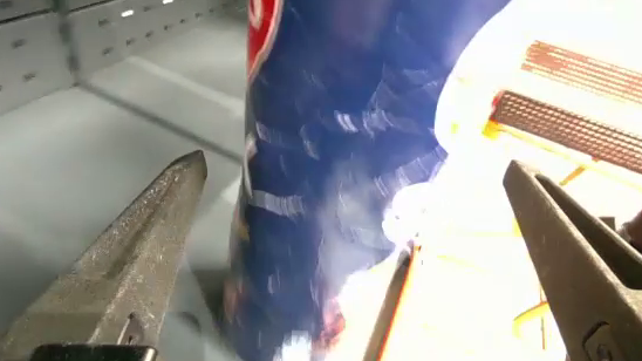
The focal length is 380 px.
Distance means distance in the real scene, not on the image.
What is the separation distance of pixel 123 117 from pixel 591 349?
294 mm

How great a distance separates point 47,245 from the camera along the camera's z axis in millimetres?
192

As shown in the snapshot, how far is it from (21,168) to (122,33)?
164 mm

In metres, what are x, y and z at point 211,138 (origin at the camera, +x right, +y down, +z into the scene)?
(-0.079, -0.030, 0.280)

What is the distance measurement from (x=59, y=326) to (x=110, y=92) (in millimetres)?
278

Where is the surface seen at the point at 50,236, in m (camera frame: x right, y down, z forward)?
(-0.139, 0.029, 0.196)

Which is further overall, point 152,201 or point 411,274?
point 411,274

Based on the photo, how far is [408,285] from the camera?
0.240m

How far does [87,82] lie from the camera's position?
30.3 cm

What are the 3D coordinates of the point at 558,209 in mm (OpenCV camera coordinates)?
(58, 7, 93)

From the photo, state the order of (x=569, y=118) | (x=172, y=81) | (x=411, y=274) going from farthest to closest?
(x=569, y=118) → (x=172, y=81) → (x=411, y=274)

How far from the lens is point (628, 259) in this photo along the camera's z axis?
7.8 centimetres

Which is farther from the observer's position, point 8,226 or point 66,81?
point 66,81

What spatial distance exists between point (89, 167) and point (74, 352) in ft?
0.669

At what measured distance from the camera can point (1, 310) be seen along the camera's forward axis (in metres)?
0.164

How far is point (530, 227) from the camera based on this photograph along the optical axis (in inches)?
4.05

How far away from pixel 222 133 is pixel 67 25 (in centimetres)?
14.0

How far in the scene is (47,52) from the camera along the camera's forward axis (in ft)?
0.921

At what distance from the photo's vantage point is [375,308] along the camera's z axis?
212 millimetres

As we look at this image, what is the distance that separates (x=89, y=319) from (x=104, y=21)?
32.0cm

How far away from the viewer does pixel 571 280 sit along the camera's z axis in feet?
0.275

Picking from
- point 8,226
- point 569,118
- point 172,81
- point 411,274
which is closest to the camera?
point 8,226

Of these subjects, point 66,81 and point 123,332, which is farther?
point 66,81
